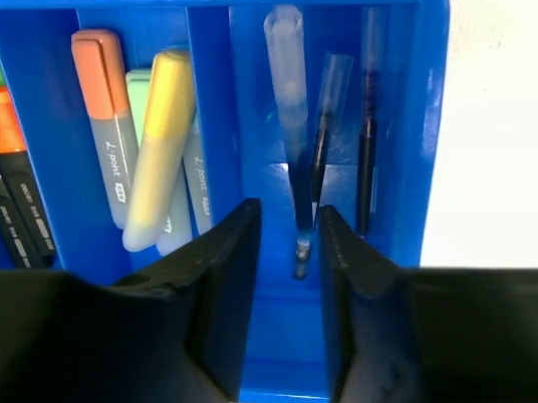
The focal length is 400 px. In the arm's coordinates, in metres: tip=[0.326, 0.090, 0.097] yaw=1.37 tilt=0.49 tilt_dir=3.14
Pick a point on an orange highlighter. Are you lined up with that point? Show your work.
Orange highlighter: pixel (1, 130)
Going straight down, the gripper lands at: (309, 141)
Gap right in the picture ≈ -0.158 m
Gap up in the picture ≈ 0.012 m
Picture right, in the arm's axes = (cos(yaw), sin(yaw)) = (cos(1.37), sin(1.37)) = (0.199, 0.980)
Picture up, in the arm's axes = (-sin(yaw), cos(yaw)) = (-0.980, 0.199)
Move = gap right · picture right + gap up · picture up = -0.158 · (0.199, 0.980) + 0.012 · (-0.980, 0.199) = (-0.043, -0.152) m
Target = tip + move = (0.326, 0.090) + (-0.043, -0.152) = (0.283, -0.062) m
Length of the move = √((-0.043)² + (-0.152)²) = 0.158 m
Lined up (within 0.02 m)? 0.158 ≥ 0.02, so no
